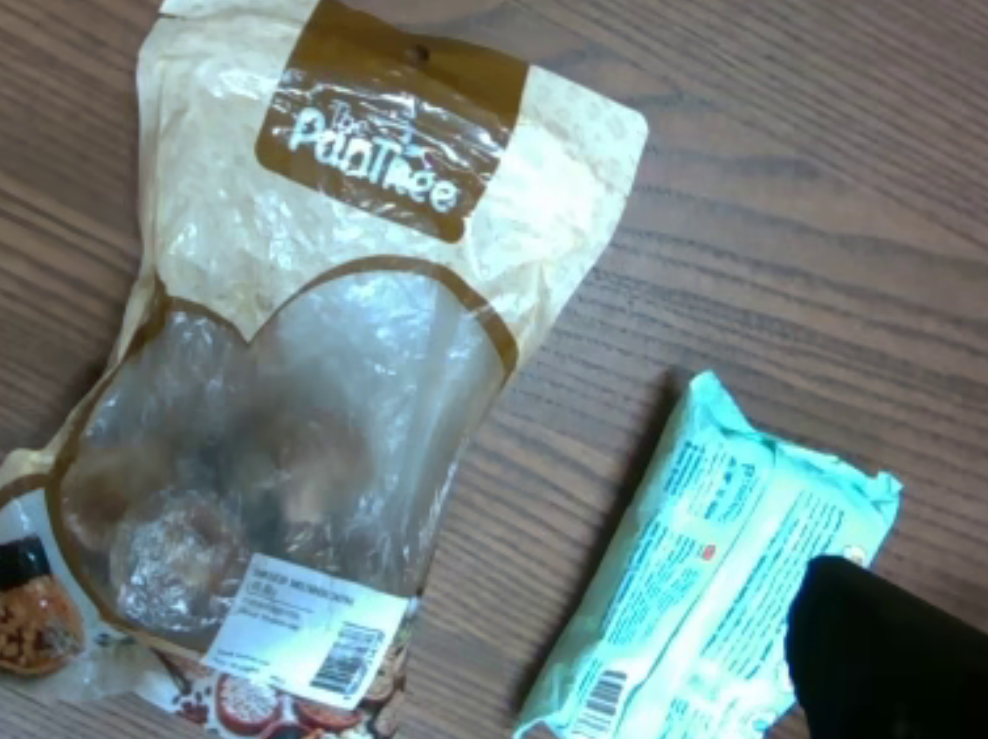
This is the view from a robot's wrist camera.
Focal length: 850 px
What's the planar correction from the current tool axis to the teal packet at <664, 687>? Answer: right: 9 cm, then down: 15 cm
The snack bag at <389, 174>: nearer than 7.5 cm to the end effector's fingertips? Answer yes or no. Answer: no
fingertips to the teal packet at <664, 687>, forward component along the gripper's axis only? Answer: 11 cm
